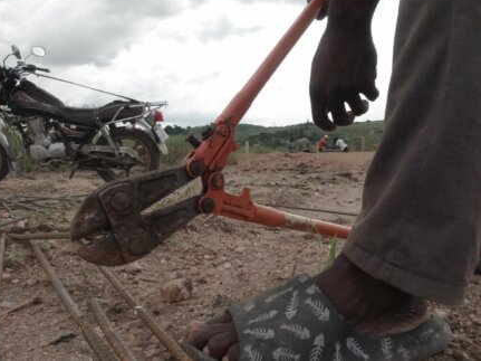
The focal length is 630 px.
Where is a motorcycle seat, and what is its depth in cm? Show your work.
Pixel: (100, 113)
Edge pixels: (63, 116), (142, 110)
Size in the image = √((142 - 63)² + (116 - 110)²) = 79 px
True size ≈ 53.1 cm
Distance = focal length × true size / size in the image = 630 × 53.1 / 79 = 423.5 cm
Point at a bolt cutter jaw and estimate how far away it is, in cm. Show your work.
Pixel: (127, 218)
Edge pixels: (78, 250), (191, 179)
Size in the image = √((191 - 78)² + (250 - 179)²) = 133 px
True size ≈ 28.0 cm
Distance = focal length × true size / size in the image = 630 × 28.0 / 133 = 132.6 cm
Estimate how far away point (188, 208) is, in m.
1.462
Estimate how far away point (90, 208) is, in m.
1.281
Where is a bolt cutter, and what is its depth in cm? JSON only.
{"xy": [202, 163], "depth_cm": 150.7}
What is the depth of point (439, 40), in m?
0.895
